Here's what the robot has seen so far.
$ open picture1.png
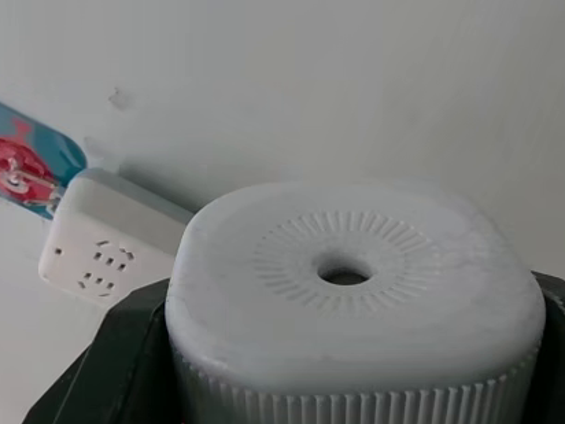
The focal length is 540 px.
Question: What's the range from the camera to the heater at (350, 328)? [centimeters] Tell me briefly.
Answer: The camera is 7.0 centimeters from the heater at (350, 328).

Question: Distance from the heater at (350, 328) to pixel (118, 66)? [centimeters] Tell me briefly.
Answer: Somewhere around 20.1 centimeters.

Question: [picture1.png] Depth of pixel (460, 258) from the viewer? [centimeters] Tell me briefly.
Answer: Close to 8.3 centimeters.

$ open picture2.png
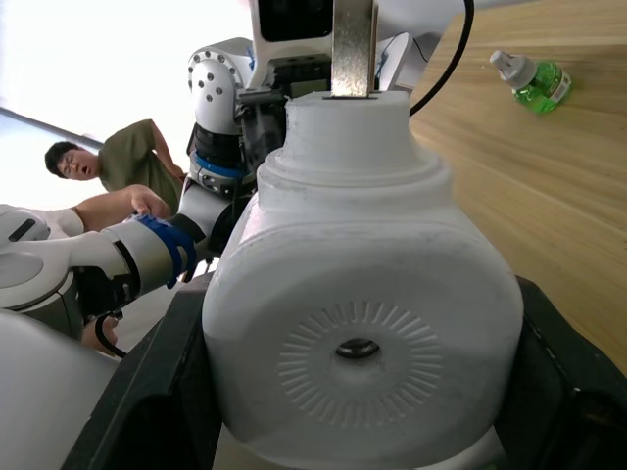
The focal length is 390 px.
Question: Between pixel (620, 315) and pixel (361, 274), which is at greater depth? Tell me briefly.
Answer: Farther: pixel (620, 315)

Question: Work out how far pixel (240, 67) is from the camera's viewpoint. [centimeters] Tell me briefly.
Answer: It's about 27.1 centimeters away.

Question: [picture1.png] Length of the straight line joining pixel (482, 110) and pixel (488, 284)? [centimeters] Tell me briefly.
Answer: Straight line: 15.6 centimeters.

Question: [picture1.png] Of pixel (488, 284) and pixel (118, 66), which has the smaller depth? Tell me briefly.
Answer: Pixel (488, 284) sits closer.

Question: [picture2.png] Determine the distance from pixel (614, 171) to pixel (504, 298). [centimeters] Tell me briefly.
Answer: Somewhere around 30.8 centimeters.

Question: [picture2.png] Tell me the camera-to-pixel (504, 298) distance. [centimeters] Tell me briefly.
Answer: Its depth is about 6.3 centimeters.

